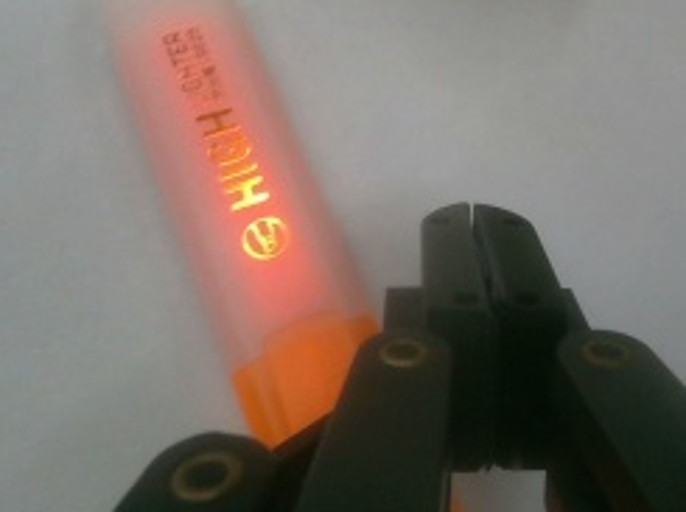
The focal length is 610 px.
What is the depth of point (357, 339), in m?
0.093
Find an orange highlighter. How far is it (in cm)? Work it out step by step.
Location: (261, 242)
Edges: (170, 216), (304, 167)
Size in pixels = √((304 − 170)² + (216 − 167)²) = 143 px
Physical size ≈ 2.5 cm
Depth = focal length × physical size / size in pixels = 610 × 2.5 / 143 = 10.7 cm
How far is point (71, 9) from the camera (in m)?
0.124
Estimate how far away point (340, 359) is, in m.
0.085
